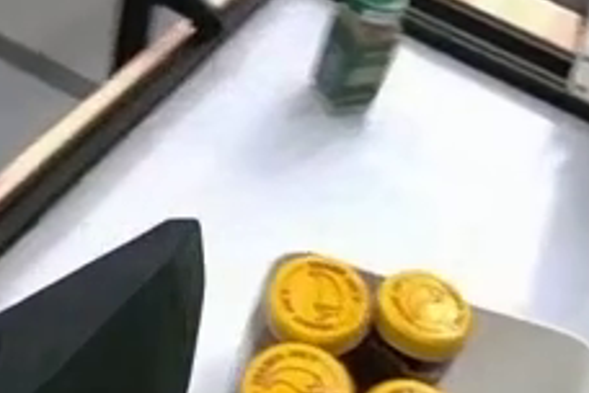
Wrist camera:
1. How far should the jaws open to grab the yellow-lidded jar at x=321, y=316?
~5.0 centimeters.
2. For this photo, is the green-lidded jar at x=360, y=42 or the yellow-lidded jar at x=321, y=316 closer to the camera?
The yellow-lidded jar.
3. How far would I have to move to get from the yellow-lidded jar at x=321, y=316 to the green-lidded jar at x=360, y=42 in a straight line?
~28.4 centimeters.
